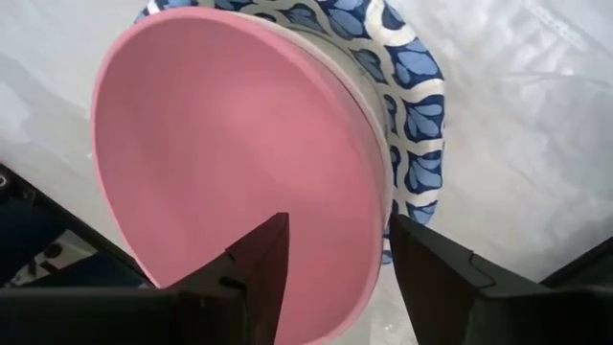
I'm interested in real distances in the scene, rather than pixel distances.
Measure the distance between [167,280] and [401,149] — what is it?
0.144 m

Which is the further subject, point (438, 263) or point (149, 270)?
point (149, 270)

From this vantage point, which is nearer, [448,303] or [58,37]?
[448,303]

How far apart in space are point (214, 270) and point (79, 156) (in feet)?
0.909

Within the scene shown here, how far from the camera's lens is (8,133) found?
281 millimetres

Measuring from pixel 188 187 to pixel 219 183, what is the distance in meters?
0.018

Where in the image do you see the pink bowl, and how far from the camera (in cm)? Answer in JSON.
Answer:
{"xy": [230, 164], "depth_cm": 17.9}

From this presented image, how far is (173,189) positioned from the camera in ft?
0.575

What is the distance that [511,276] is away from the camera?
2.42 inches

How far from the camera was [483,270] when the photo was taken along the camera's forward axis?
0.063 m

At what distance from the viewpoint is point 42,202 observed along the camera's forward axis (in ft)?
0.983

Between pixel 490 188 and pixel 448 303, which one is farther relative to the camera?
pixel 490 188

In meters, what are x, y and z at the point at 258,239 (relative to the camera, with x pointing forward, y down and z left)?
(0.082, 0.017, 0.014)

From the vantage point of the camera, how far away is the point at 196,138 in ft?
0.556

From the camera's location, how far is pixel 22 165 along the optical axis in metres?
0.291

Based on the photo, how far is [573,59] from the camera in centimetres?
16.3

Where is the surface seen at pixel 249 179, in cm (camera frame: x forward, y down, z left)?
(18.2, 0.4, 3.6)

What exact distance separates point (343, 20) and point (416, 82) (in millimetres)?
41
